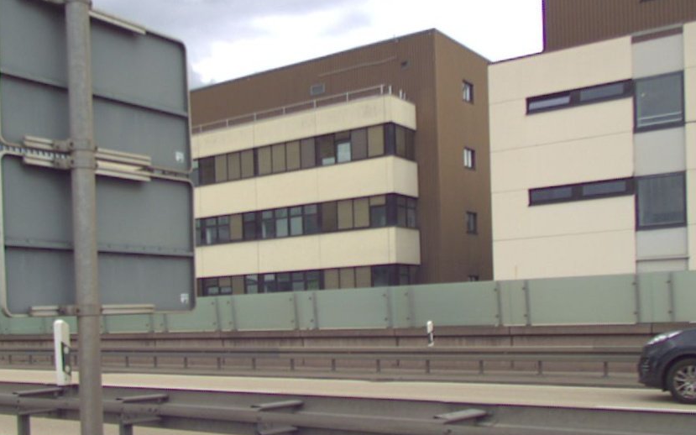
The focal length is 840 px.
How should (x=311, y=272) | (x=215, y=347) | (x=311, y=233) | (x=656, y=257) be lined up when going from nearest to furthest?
(x=215, y=347) < (x=656, y=257) < (x=311, y=272) < (x=311, y=233)

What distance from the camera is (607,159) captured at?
38392 mm

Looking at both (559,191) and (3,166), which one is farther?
(559,191)

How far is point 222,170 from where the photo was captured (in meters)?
59.6

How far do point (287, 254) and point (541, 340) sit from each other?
124ft

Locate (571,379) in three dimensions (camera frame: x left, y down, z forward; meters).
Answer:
(-4.57, 3.27, 17.79)

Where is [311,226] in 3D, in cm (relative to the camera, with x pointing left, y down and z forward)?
(288, 67, 6335)

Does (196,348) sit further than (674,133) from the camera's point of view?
No

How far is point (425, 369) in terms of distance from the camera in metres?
20.7

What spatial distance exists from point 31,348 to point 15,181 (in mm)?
27935

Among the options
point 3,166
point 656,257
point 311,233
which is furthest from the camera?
point 311,233

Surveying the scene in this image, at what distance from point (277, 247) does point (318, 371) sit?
34145 millimetres

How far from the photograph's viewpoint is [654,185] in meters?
40.9

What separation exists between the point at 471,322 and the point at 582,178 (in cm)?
2048

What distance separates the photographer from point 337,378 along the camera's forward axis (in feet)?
67.3

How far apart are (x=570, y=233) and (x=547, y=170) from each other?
9.74ft

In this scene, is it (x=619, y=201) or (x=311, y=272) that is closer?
(x=619, y=201)

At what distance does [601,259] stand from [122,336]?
21.5 m

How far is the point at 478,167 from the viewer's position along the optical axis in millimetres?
60428

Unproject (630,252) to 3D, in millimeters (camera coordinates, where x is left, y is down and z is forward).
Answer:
(-11864, 1568, 37537)

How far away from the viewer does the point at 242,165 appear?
192 feet

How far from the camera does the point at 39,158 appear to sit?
179 inches

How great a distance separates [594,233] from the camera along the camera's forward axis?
38.4m
